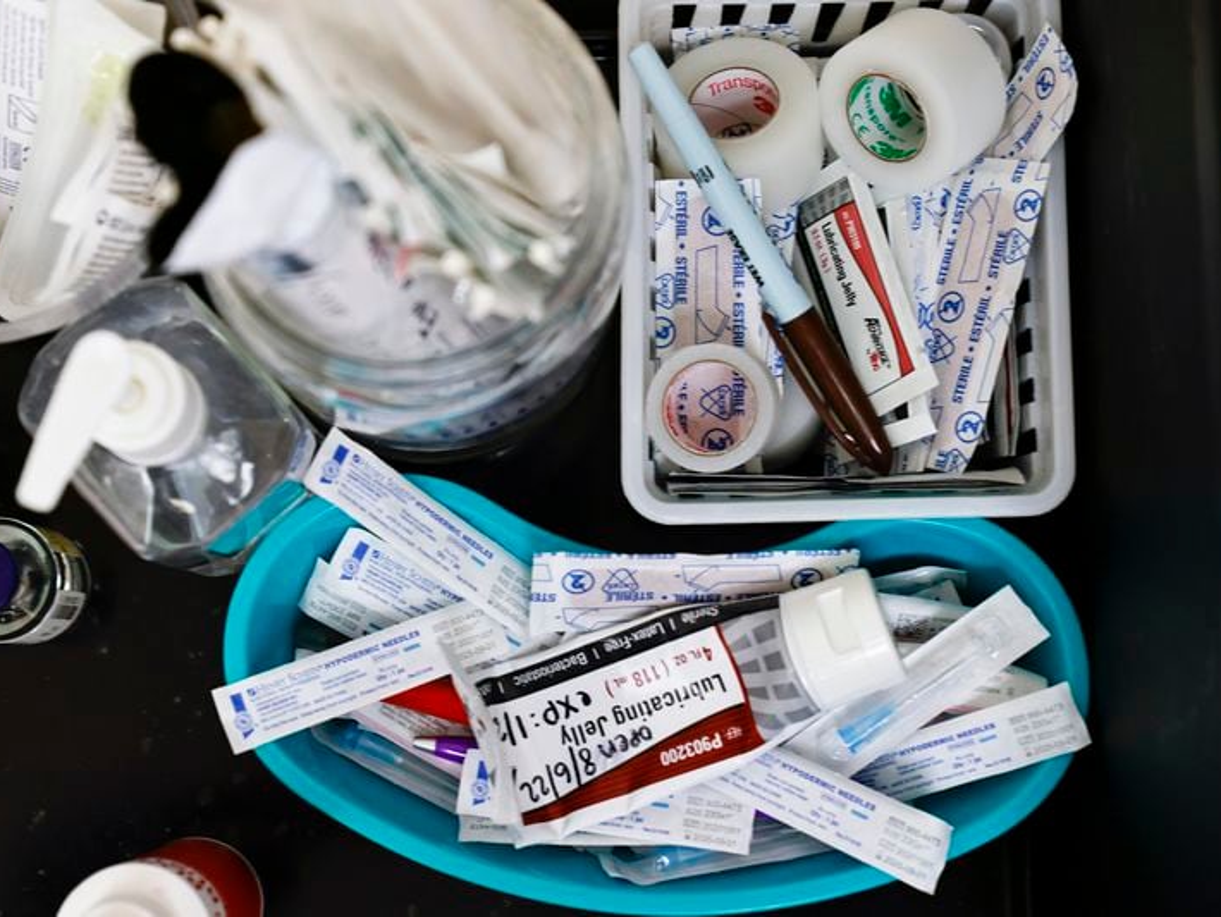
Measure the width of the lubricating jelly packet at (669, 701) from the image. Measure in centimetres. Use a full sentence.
The real-world width of the lubricating jelly packet at (669, 701) is close to 4.9 centimetres.

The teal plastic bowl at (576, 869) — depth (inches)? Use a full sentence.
In camera coordinates, the teal plastic bowl at (576, 869) has a depth of 21.0 inches.

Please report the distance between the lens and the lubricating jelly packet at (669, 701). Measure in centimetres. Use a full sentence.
In this image, the depth of the lubricating jelly packet at (669, 701) is roughly 52.1 centimetres.

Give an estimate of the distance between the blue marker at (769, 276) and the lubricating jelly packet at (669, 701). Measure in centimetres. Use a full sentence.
Measured in 3D, the distance from the blue marker at (769, 276) to the lubricating jelly packet at (669, 701) is 12.5 centimetres.

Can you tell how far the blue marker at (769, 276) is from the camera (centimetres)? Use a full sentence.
Measured from the camera, the blue marker at (769, 276) is 53.3 centimetres away.

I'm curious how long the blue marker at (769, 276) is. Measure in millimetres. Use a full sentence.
The physical length of the blue marker at (769, 276) comes to roughly 141 millimetres.

